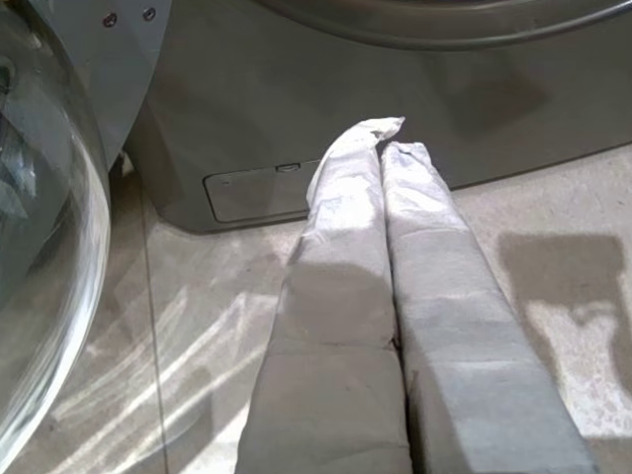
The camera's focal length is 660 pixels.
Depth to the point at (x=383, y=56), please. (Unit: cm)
49 centimetres
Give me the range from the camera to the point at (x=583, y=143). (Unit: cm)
73 centimetres
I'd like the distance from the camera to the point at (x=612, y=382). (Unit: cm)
69 centimetres
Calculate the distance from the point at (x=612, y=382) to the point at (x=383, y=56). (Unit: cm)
43 centimetres
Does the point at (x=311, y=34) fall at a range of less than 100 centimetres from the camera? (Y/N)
Y
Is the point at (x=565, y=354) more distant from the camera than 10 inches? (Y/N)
Y
